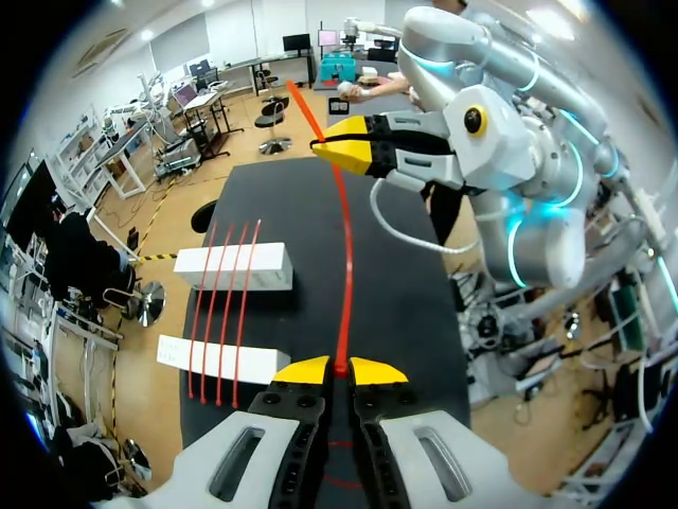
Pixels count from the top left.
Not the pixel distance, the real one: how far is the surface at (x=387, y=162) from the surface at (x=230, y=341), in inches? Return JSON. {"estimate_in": 19.2}
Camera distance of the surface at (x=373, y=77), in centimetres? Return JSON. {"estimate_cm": 128.5}
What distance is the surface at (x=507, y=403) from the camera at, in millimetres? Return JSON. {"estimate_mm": 980}
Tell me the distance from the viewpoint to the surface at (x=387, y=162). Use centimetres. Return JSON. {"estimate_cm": 16.7}
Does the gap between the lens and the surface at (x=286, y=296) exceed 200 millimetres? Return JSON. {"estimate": true}
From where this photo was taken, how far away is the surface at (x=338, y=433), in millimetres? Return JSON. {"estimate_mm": 362}
